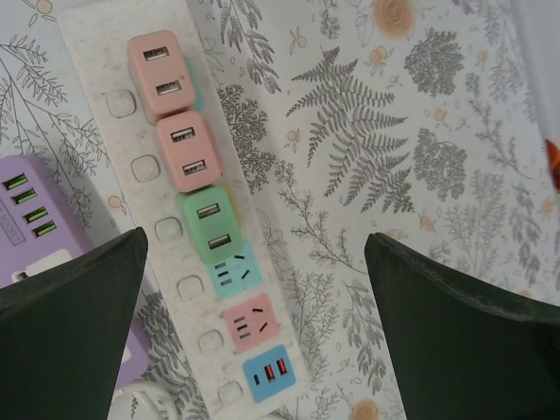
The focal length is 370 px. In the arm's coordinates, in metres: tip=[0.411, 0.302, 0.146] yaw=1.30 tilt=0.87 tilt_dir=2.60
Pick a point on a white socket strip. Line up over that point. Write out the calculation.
White socket strip: at (88, 42)
Going straight down, the gripper lands at: (225, 222)
Error right in the image ≈ -0.074 m
Error up in the image ≈ 0.104 m
Image right, in the arm's axes = (cos(yaw), sin(yaw)) = (cos(1.30), sin(1.30)) = (0.267, 0.964)
Image up, in the arm's axes = (-sin(yaw), cos(yaw)) = (-0.964, 0.267)
Move = error right × image right + error up × image up = -0.074 × (0.267, 0.964) + 0.104 × (-0.964, 0.267) = (-0.120, -0.044) m
Goal = tip + move = (0.411, 0.302) + (-0.120, -0.044) = (0.291, 0.258) m
Length of the move = √((-0.120)² + (-0.044)²) = 0.128 m
Lined up to begin with (within 0.02 m)? 0.128 ≥ 0.02, so no
